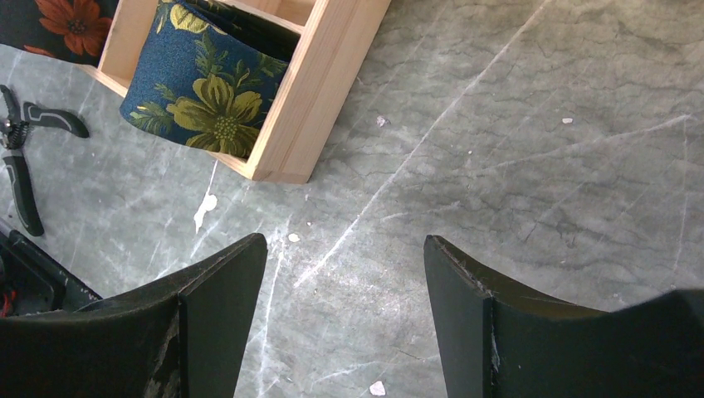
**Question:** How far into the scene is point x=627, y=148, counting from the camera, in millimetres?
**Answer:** ~166 millimetres

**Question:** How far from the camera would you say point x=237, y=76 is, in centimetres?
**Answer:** ~16.7 centimetres

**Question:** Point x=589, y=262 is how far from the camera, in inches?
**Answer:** ~6.8 inches

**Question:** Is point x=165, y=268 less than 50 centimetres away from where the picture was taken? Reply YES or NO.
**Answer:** YES

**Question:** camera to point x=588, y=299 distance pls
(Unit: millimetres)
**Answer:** ~172 millimetres

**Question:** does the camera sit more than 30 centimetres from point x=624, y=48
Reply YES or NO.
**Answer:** NO

